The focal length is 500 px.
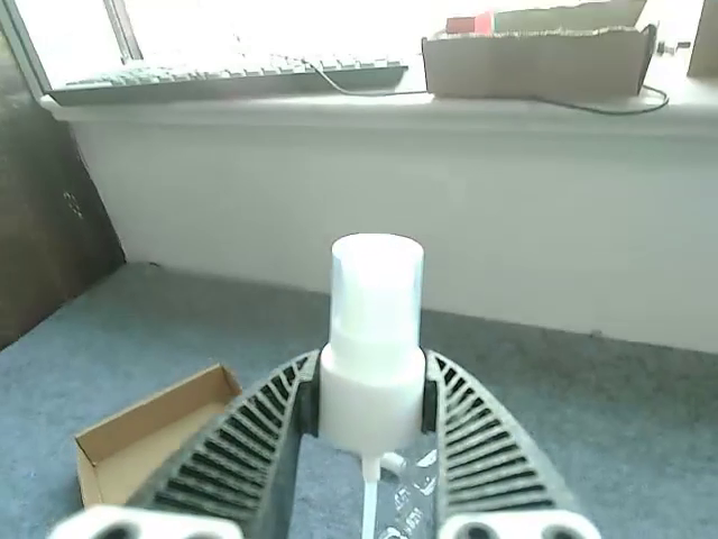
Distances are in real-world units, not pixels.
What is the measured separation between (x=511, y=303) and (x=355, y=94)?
0.941 ft

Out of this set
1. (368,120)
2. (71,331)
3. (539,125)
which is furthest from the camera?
(71,331)

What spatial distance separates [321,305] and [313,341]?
6.7cm

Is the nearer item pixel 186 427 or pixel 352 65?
pixel 352 65

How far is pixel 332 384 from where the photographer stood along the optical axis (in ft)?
0.387

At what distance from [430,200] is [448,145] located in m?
0.067

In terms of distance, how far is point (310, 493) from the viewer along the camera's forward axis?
446mm

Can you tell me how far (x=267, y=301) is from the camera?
0.687 m

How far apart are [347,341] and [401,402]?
0.062 feet

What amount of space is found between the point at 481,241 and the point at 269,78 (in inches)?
10.92

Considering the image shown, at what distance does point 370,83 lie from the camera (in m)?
0.488

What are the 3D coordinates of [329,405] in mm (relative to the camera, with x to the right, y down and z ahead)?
(-10, 32, 120)

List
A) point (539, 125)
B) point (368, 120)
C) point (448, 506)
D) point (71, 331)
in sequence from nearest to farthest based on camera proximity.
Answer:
point (448, 506) → point (539, 125) → point (368, 120) → point (71, 331)

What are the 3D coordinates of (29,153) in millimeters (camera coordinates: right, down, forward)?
(-442, -151, 656)

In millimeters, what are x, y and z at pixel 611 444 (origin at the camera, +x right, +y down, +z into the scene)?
(213, 154, 449)

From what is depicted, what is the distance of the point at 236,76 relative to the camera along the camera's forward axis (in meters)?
0.519

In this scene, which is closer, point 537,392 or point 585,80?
point 585,80

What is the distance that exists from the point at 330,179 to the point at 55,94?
1.156 feet

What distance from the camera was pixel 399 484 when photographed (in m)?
0.442

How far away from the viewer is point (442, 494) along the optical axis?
0.275 feet

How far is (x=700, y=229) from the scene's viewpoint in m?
0.451

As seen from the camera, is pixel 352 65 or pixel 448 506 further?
pixel 352 65

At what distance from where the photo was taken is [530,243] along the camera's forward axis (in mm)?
525
